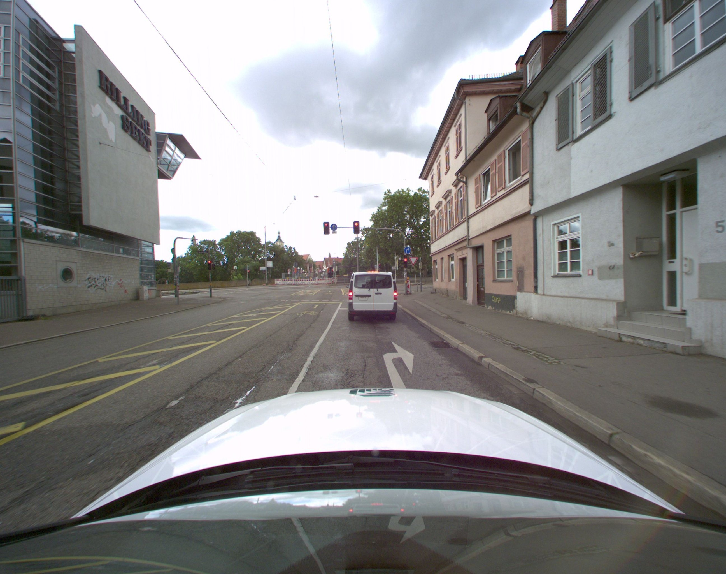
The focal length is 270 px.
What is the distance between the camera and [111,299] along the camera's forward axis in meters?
18.5

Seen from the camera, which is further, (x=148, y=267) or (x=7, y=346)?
(x=148, y=267)

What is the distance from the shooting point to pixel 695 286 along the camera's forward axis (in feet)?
15.7

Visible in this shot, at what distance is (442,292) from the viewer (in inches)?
831

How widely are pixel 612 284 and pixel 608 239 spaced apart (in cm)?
106

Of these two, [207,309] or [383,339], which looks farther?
[207,309]

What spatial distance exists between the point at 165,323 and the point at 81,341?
2740mm

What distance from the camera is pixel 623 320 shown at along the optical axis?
601cm

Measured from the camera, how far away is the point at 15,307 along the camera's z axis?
12.4m

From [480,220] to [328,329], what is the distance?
30.2 ft

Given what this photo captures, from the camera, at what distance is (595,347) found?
535cm

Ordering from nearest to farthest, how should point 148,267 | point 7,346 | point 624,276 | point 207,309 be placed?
point 624,276 → point 7,346 → point 207,309 → point 148,267

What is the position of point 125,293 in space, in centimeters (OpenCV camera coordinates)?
(-1781, 57, 1991)

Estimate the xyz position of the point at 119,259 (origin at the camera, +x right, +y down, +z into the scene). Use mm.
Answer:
(-17770, -1817, 19402)

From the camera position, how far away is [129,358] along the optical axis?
5740mm

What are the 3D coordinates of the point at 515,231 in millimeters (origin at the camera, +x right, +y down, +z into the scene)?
(5636, -2055, 10413)

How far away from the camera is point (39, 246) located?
13365 millimetres

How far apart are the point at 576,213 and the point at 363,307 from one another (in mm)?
6907

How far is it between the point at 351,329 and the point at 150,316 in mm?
11545

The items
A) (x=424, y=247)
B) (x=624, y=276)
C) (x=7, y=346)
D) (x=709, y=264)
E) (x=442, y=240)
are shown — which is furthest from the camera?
(x=424, y=247)

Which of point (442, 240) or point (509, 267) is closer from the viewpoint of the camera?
point (509, 267)

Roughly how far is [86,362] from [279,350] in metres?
3.81

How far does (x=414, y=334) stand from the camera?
7837 millimetres
